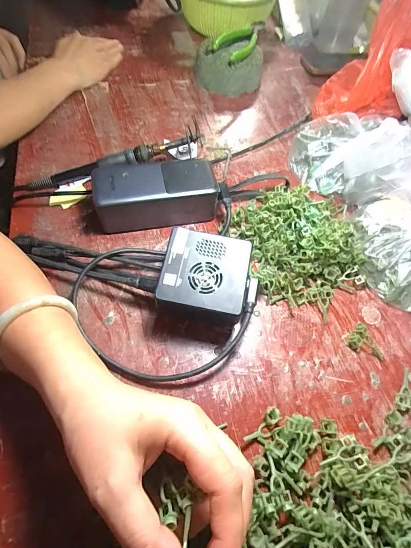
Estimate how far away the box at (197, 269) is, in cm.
28.9
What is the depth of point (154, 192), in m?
0.316
